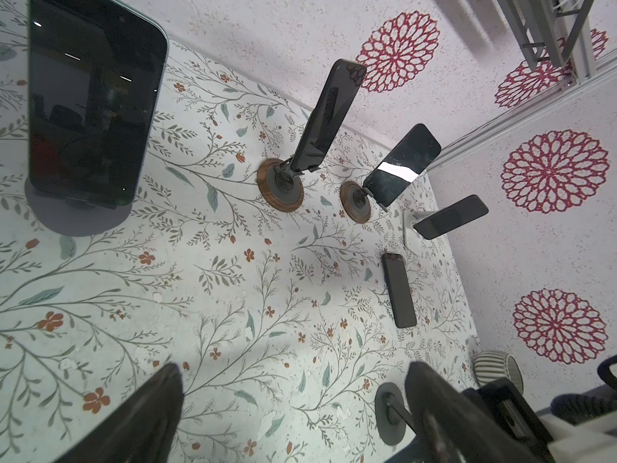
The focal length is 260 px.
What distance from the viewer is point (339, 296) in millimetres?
453

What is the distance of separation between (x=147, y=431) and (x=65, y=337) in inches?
9.05

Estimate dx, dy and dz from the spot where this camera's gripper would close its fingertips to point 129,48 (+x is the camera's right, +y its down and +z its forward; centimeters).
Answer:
(-11.6, -16.6, 7.4)

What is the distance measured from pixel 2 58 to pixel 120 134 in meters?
0.202

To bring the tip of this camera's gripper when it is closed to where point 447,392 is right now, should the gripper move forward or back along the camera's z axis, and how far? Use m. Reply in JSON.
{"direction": "back", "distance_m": 0.020}

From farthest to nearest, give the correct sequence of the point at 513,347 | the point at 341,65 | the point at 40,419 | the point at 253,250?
the point at 513,347, the point at 253,250, the point at 341,65, the point at 40,419

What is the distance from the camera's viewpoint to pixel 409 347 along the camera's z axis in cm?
53.5

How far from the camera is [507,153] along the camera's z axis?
802mm

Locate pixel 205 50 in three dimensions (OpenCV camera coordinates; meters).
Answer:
(-0.186, -0.305, 0.457)

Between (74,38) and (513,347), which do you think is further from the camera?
(513,347)

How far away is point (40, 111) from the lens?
168mm

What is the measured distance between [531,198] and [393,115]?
0.449 m

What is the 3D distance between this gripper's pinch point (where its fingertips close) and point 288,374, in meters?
0.285

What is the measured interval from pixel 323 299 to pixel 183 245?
0.753ft

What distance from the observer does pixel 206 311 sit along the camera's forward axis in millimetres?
304

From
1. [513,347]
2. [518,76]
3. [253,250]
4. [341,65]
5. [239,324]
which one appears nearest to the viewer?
[341,65]

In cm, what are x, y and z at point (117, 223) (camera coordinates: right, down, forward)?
(-20.8, -0.8, 27.3)

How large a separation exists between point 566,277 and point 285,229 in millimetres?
752

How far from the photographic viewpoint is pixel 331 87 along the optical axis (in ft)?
1.005

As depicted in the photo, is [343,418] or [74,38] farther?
[343,418]

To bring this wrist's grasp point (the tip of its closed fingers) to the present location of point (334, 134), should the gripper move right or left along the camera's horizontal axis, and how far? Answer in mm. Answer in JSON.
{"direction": "right", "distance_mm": 42}

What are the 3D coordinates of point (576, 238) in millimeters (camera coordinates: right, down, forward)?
(673, 17, 680)

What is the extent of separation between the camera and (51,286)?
22.4 cm

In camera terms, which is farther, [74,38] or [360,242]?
[360,242]

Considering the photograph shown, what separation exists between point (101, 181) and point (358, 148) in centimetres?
56.7

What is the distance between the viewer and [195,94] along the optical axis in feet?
1.286

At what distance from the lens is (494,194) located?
818 mm
